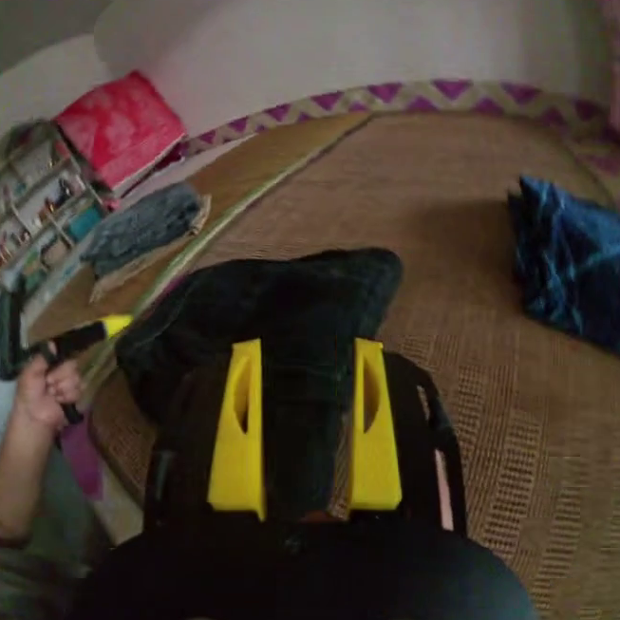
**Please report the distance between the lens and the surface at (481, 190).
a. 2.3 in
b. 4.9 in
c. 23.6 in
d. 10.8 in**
c. 23.6 in

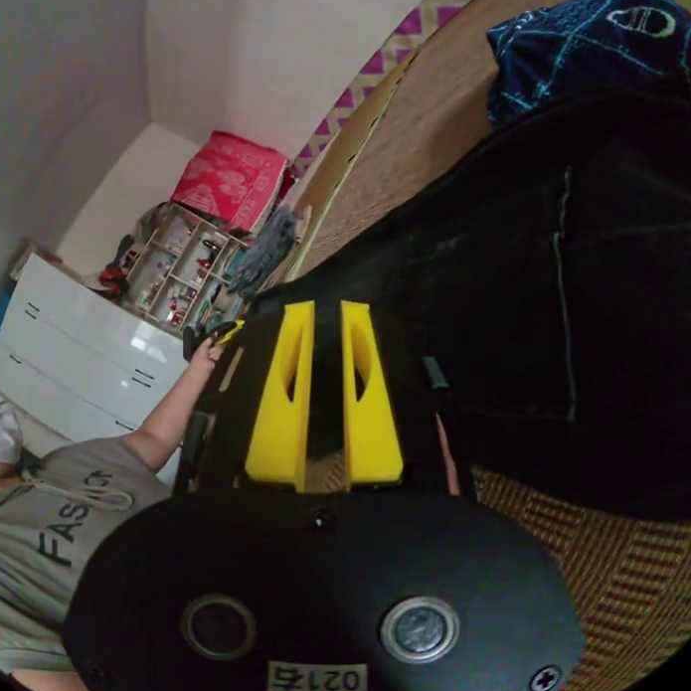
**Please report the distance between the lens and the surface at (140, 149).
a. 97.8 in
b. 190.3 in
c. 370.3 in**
a. 97.8 in

